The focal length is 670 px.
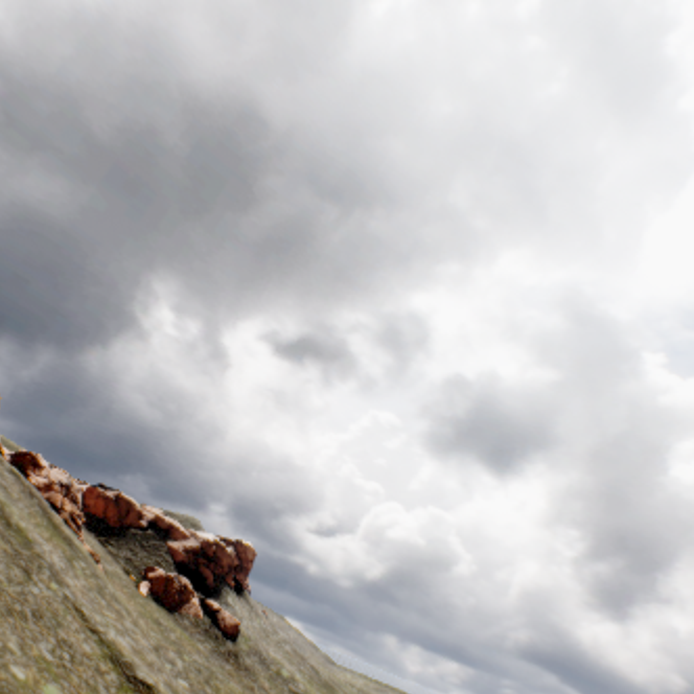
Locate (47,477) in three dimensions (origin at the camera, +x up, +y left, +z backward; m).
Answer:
(-14.04, 31.85, -66.42)

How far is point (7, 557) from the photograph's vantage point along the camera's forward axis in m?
41.5

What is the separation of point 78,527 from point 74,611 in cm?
1938

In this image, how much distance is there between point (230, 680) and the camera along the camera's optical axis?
206 ft

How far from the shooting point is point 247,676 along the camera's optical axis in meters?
67.7

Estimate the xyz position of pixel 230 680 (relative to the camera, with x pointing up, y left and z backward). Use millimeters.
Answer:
(-33829, 11797, -62936)

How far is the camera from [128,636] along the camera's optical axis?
49.2 meters

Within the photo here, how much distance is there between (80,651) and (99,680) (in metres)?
2.37

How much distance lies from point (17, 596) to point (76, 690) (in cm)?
741

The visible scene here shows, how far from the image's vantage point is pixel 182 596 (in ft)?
235

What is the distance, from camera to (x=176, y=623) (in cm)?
6693

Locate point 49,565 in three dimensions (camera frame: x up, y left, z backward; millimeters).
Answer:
(-16447, 22321, -46190)

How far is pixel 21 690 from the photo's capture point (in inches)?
1188

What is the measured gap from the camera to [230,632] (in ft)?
237

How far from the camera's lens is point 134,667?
42.8m
